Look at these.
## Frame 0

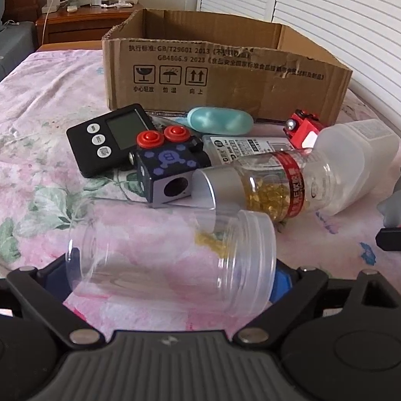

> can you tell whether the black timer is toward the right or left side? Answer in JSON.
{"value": "left"}
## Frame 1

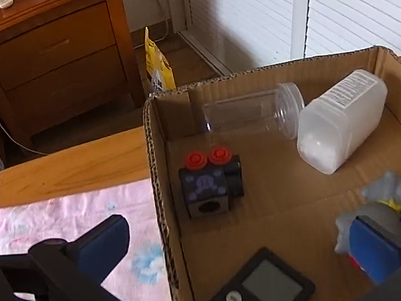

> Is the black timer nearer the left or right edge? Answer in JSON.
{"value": "right"}
